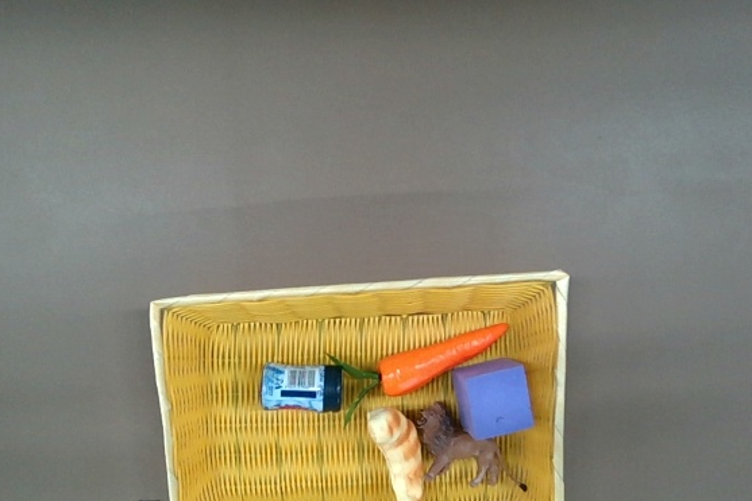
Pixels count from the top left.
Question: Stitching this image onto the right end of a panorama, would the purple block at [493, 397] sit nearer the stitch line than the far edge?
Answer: No.

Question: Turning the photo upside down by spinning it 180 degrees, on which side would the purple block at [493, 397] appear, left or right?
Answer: Left.

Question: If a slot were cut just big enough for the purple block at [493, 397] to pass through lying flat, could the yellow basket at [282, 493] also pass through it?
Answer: No.

